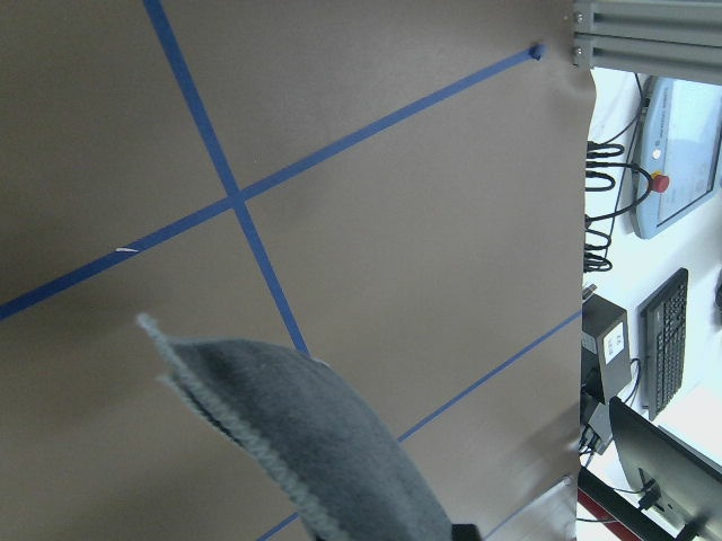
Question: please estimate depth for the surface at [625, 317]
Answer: 93.4 centimeters

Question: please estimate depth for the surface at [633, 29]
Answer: 47.0 centimeters

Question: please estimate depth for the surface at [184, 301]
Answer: 42.8 centimeters

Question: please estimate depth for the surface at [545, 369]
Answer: 78.9 centimeters

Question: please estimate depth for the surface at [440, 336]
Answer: 62.3 centimeters

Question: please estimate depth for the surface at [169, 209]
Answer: 39.0 centimeters

